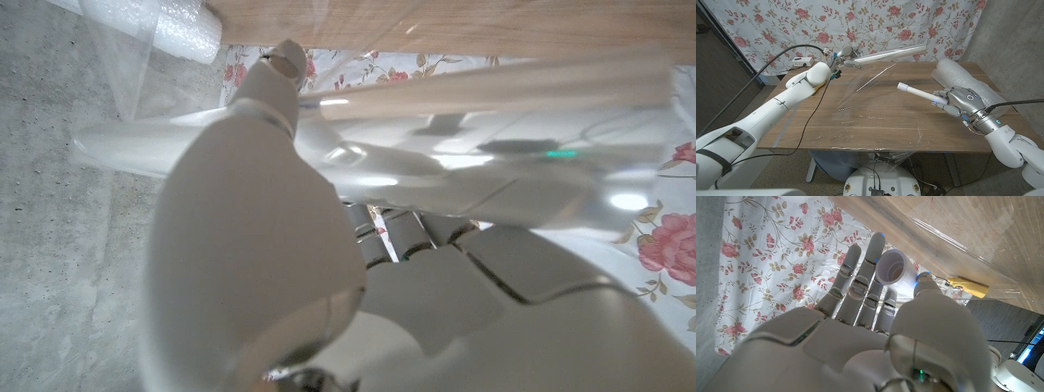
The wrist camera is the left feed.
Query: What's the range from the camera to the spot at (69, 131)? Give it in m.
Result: It's roughly 0.632 metres from the lens.
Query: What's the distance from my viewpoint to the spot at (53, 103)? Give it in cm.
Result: It's about 60.3 centimetres away.
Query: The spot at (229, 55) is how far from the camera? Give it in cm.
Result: The depth is 77.4 centimetres.
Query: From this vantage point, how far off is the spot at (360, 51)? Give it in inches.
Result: I'd say 20.8 inches.
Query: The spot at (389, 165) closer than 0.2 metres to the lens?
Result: Yes.
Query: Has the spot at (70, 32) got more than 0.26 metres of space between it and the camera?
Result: Yes.
